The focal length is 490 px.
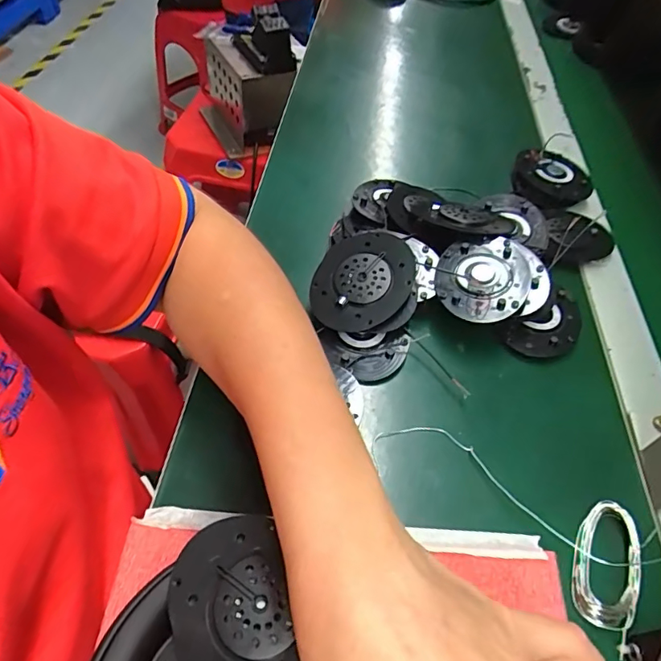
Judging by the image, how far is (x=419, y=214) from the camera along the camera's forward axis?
422 millimetres

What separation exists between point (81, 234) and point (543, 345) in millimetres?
312

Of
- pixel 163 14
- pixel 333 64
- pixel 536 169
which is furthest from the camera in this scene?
pixel 163 14

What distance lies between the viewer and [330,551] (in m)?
0.178

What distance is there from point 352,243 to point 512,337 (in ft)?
0.460

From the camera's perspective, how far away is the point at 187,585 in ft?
0.738

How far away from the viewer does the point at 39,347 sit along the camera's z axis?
0.815ft

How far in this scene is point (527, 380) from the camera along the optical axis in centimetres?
35.5

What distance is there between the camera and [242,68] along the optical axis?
0.883 m

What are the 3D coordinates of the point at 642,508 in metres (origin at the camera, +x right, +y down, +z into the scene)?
(0.186, 0.106, 0.294)

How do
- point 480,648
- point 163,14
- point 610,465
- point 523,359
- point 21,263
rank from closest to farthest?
point 480,648 < point 21,263 < point 610,465 < point 523,359 < point 163,14

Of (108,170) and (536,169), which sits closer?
(108,170)

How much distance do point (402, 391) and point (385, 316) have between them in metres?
0.054

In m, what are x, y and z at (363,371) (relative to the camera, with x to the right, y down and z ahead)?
(0.023, 0.029, 0.348)

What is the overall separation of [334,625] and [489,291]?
0.856 ft

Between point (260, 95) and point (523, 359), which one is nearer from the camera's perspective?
point (523, 359)

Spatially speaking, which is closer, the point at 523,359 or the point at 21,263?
the point at 21,263

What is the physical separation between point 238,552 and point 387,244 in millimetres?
238

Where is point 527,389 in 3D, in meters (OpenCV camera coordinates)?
(0.140, 0.042, 0.350)

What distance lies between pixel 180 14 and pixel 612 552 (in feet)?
5.435

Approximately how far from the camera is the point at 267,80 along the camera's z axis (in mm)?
1027

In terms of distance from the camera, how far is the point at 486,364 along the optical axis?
1.193 feet

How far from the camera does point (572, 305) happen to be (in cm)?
38.8
